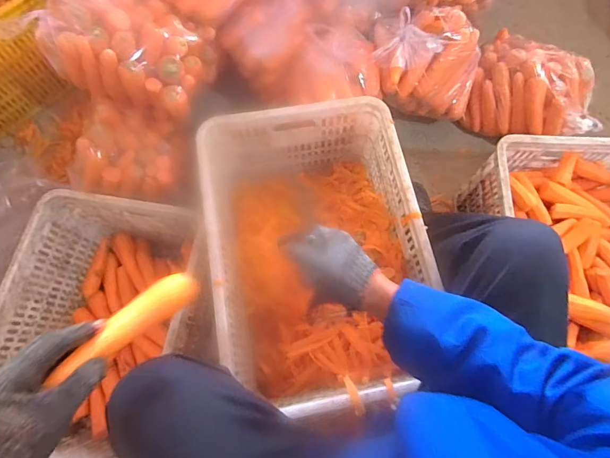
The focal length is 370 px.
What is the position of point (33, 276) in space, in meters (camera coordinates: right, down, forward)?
(-0.551, 0.097, 0.796)

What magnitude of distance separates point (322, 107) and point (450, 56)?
35.3 cm

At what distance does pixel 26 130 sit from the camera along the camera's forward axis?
3.751 ft

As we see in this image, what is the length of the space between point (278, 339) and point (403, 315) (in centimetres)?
48.2

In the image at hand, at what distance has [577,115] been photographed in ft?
3.190

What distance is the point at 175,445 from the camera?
0.481 meters

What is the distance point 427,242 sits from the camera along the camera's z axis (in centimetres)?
70.8

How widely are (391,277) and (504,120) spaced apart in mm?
617

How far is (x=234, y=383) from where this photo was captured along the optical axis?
0.535 m

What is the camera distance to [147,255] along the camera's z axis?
0.967 meters

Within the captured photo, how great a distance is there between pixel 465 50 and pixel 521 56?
215 millimetres

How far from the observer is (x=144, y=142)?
88.4 centimetres

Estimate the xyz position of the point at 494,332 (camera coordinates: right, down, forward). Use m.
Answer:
(0.215, 0.117, 0.411)

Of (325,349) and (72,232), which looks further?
(72,232)

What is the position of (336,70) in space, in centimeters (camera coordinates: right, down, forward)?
(7.6, -37.0, 87.0)

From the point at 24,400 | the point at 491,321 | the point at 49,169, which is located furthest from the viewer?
the point at 49,169

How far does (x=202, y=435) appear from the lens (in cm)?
48.5

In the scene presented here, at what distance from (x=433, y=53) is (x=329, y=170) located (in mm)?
387

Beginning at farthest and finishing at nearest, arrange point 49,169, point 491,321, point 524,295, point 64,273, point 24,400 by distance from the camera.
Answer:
point 49,169, point 64,273, point 524,295, point 491,321, point 24,400

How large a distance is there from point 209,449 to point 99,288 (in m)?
0.625

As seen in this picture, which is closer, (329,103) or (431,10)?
(329,103)

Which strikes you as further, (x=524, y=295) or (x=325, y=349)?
(x=325, y=349)

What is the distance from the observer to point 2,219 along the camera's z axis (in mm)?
954
